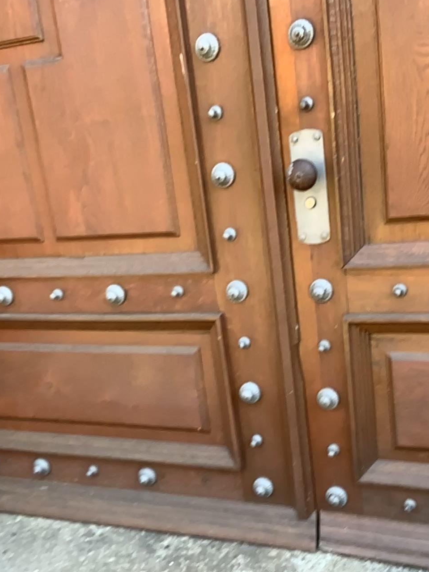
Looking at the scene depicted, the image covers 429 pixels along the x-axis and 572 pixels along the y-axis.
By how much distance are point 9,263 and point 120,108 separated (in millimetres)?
620

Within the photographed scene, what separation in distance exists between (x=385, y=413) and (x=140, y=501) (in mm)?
835

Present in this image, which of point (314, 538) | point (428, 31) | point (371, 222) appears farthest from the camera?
point (314, 538)

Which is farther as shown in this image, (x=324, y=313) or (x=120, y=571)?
(x=120, y=571)

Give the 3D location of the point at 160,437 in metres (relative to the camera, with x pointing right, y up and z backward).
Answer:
(-0.16, -0.46, -2.15)

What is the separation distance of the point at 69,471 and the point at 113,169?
100cm

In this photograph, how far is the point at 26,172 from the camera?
2.10m

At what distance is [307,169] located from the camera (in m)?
1.75

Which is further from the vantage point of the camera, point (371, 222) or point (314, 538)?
point (314, 538)

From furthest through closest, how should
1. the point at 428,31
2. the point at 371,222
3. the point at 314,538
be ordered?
1. the point at 314,538
2. the point at 371,222
3. the point at 428,31

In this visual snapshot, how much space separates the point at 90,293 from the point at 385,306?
0.86m

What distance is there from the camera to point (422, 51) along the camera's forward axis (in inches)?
62.6

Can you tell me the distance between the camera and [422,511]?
6.07 feet

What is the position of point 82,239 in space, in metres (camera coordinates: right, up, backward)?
(-0.38, 0.13, -2.09)

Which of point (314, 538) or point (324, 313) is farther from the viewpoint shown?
point (314, 538)

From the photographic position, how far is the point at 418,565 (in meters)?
1.83

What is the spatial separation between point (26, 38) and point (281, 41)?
2.38 feet

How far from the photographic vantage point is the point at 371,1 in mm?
1618

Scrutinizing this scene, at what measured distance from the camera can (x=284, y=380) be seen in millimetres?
1900

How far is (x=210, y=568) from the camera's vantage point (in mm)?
1945

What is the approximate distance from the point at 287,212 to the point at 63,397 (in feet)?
3.17

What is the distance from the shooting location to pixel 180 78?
1.82 metres

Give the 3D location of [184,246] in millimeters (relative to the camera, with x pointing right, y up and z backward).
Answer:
(-83, 107, -1961)
